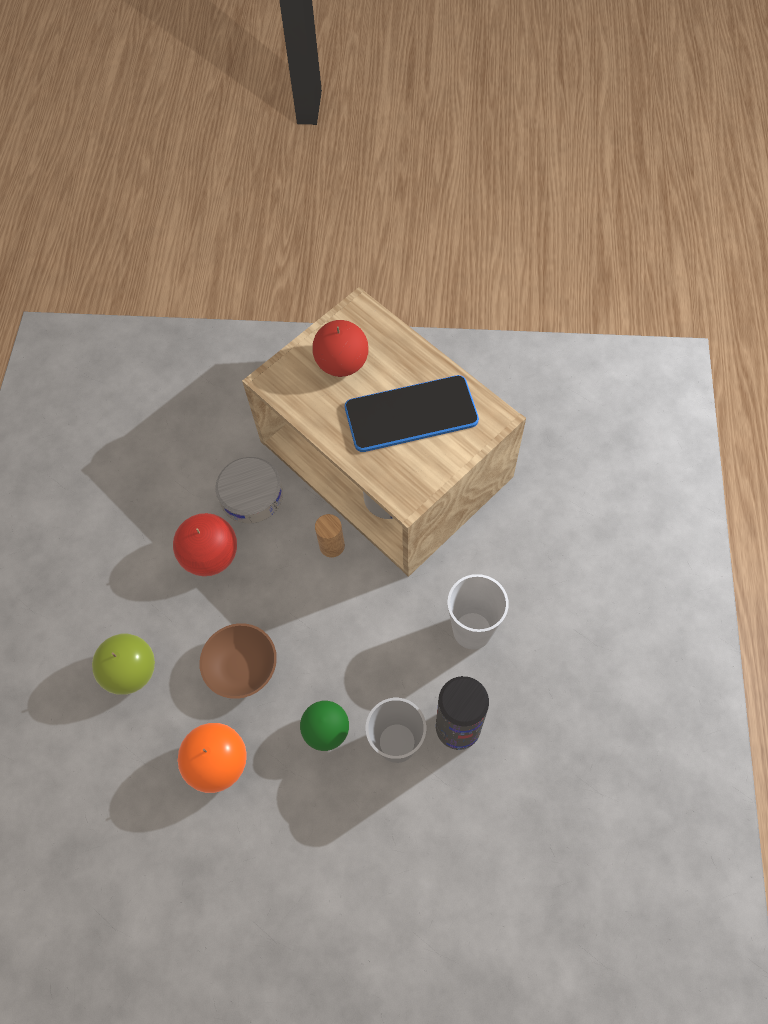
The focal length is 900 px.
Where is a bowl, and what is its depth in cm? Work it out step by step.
Location: (238, 661)
Endpoints: (210, 688), (265, 633)
Span in the image = sqrt((265 - 210)^2 + (688 - 633)^2) = 78 px
Physical span: about 9.1 cm
Depth = focal length * physical span / span in the image = 900 * 9.1 / 78 = 105.0 cm
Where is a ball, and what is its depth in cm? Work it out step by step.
Location: (324, 725)
Endpoints: (324, 701), (324, 750)
Span in the image = 750 - 701 = 49 px
Physical span: about 5.4 cm
Depth = focal length * physical span / span in the image = 900 * 5.4 / 49 = 99.2 cm
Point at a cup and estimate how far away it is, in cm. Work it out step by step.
Location: (476, 609)
Endpoints: (455, 637), (493, 579)
Span in the image = sqrt((493 - 455)^2 + (637 - 579)^2) = 69 px
Physical span: about 8.3 cm
Depth = focal length * physical span / span in the image = 900 * 8.3 / 69 = 108.3 cm
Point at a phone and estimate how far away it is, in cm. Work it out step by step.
Location: (411, 413)
Endpoints: (350, 427), (472, 399)
Span in the image = sqrt((472 - 350)^2 + (427 - 399)^2) = 125 px
Physical span: about 15.0 cm
Depth = focal length * physical span / span in the image = 900 * 15.0 / 125 = 108.0 cm
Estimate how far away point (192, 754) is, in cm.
98.5
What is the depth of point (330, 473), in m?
1.199
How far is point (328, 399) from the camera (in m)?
1.084
